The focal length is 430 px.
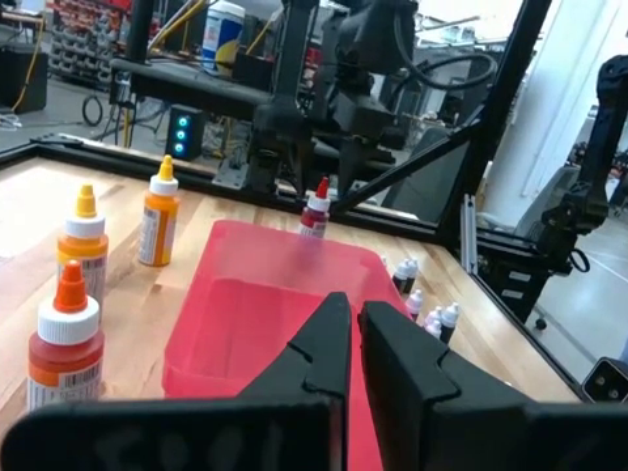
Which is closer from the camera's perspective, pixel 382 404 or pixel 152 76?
pixel 382 404

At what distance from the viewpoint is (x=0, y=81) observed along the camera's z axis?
3515mm

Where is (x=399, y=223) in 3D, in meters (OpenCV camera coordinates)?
(0.182, -0.026, 0.895)

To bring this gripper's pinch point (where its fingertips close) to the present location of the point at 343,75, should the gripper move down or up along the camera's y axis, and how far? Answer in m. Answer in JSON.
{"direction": "up", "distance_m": 0.199}

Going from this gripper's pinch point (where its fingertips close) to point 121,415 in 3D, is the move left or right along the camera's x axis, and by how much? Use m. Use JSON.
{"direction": "left", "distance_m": 0.028}

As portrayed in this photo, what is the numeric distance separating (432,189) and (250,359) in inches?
27.10

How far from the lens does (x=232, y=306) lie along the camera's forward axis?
439 millimetres

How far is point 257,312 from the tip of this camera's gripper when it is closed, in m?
0.35

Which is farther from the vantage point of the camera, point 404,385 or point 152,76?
point 152,76

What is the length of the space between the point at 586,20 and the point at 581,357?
2870 mm

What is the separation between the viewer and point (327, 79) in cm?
48.7

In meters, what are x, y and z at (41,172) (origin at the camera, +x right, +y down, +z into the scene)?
(-0.430, -0.100, 0.671)

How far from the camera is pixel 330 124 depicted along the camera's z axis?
497 mm

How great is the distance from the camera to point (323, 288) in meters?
0.51

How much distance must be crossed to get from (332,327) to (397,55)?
0.40 m

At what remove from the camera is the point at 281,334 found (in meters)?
0.42

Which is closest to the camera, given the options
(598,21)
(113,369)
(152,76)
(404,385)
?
(404,385)

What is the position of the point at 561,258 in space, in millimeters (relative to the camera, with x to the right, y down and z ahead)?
(541, 50, 908)

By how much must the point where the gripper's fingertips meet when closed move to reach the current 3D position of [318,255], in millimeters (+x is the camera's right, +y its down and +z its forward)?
(-6, 4, 397)

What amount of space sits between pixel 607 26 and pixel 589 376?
13.382 feet

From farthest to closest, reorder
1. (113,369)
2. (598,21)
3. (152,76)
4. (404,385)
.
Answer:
1. (598,21)
2. (152,76)
3. (113,369)
4. (404,385)

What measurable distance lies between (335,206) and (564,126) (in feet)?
11.98

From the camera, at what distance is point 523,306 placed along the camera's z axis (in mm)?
951

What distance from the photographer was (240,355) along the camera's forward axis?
0.38 meters

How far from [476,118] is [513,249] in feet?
0.97

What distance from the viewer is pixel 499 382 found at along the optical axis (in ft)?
0.20

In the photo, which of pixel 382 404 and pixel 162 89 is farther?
pixel 162 89
